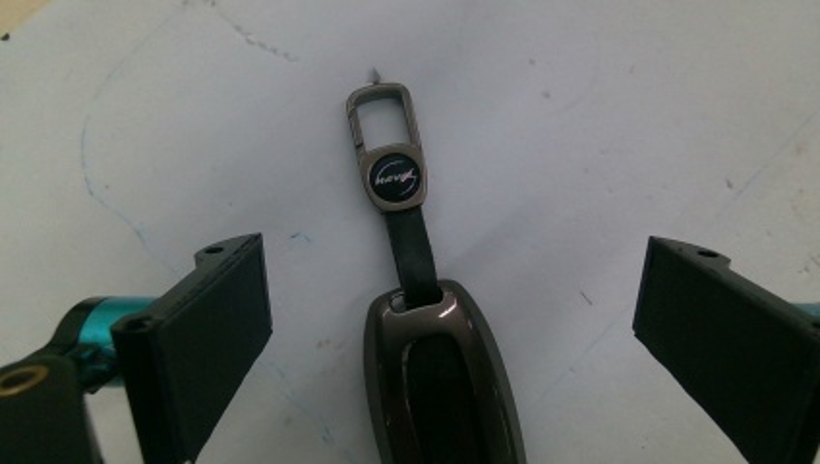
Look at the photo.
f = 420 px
longest dimension the black strap
Answer in centimetres.
2.9 cm.
